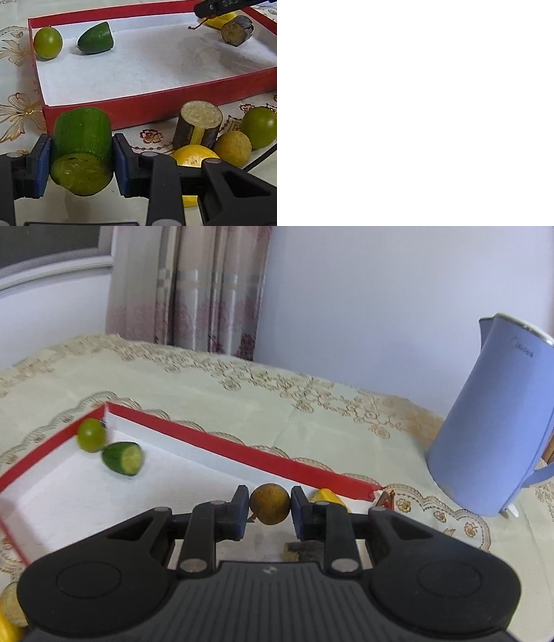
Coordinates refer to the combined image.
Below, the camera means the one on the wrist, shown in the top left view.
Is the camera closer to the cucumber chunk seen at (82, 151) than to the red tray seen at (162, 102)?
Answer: yes
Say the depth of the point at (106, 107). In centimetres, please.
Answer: Roughly 21.7 centimetres from the viewpoint.
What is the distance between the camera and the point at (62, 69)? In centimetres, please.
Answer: It's 30.4 centimetres away.
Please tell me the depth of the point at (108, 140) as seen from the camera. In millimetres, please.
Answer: The depth is 139 millimetres.
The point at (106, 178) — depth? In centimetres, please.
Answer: 13.5 centimetres or so.
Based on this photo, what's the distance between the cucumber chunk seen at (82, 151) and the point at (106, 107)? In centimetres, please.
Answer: About 9.3 centimetres apart.
